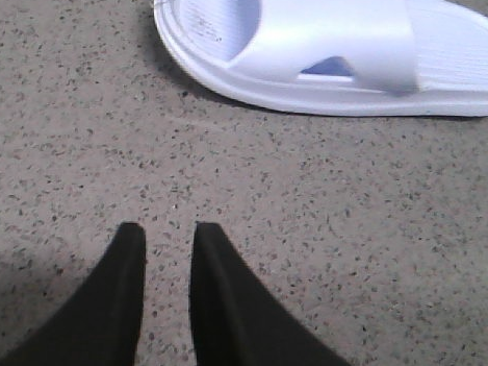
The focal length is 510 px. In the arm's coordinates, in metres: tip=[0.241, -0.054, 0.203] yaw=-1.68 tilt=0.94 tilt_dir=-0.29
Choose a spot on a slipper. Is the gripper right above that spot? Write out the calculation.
Slipper: at (307, 32)
Going straight down, the gripper lands at: (98, 331)
Error right in the picture ≈ 0.084 m
Error up in the picture ≈ 0.135 m
Picture right, in the arm's axes = (cos(yaw), sin(yaw)) = (cos(-1.68), sin(-1.68)) = (-0.109, -0.994)
Picture up, in the arm's axes = (-sin(yaw), cos(yaw)) = (0.994, -0.109)
Move = error right × picture right + error up × picture up = 0.084 × (-0.109, -0.994) + 0.135 × (0.994, -0.109) = (0.125, -0.098) m
Target = tip + move = (0.241, -0.054) + (0.125, -0.098) = (0.366, -0.152) m
Length of the move = √(0.125² + (-0.098)²) = 0.159 m
Lined up (within 0.02 m)? 0.159 ≥ 0.02, so no
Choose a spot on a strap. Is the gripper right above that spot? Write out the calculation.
Strap: at (330, 3)
Going straight down, the gripper lands at: (98, 331)
Error right in the picture ≈ 0.096 m
Error up in the picture ≈ 0.152 m
Picture right, in the arm's axes = (cos(yaw), sin(yaw)) = (cos(-1.68), sin(-1.68)) = (-0.109, -0.994)
Picture up, in the arm's axes = (-sin(yaw), cos(yaw)) = (0.994, -0.109)
Move = error right × picture right + error up × picture up = 0.096 × (-0.109, -0.994) + 0.152 × (0.994, -0.109) = (0.141, -0.112) m
Target = tip + move = (0.241, -0.054) + (0.141, -0.112) = (0.382, -0.166) m
Length of the move = √(0.141² + (-0.112)²) = 0.180 m
Lined up (within 0.02 m)? 0.180 ≥ 0.02, so no
